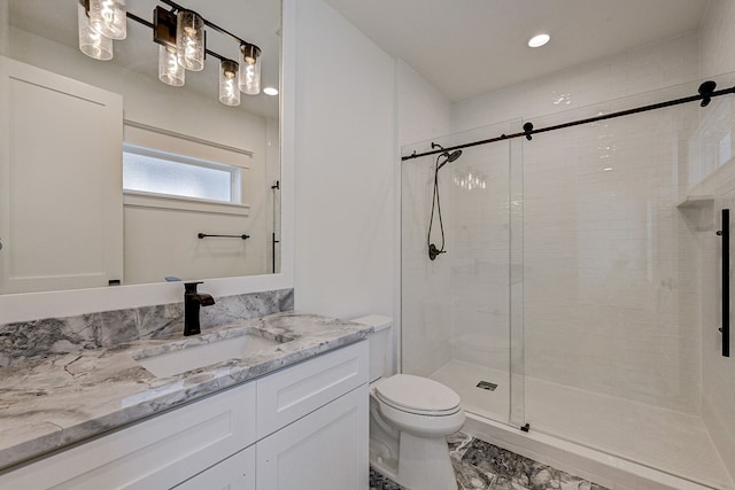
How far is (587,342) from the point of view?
239 cm

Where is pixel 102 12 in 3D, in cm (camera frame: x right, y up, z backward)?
(-90, 80, -106)

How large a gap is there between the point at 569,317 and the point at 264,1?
9.58ft

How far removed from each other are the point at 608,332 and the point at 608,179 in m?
1.14

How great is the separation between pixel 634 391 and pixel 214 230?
2.90 meters

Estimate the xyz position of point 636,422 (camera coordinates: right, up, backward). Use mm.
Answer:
(1688, -1116, -1942)

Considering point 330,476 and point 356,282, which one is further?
point 356,282

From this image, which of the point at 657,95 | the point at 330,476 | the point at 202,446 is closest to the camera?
the point at 202,446

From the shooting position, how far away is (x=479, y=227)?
8.54 feet

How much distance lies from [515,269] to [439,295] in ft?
2.30

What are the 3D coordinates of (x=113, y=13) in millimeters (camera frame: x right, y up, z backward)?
(-887, 809, -1081)

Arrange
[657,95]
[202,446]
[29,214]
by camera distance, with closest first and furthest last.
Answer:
[202,446]
[29,214]
[657,95]

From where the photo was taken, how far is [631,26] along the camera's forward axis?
1.99m

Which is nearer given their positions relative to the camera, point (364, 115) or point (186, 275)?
point (186, 275)

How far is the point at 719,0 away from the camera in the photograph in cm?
170

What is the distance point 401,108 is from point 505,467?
7.98 feet

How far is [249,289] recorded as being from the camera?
1.45 m

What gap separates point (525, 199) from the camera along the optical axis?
2.64m

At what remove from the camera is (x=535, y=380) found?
2.56 meters

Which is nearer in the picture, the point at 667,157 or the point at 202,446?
the point at 202,446

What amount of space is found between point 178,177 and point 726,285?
265 cm

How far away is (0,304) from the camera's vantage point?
87 centimetres

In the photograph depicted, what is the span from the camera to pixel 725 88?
1.54 meters
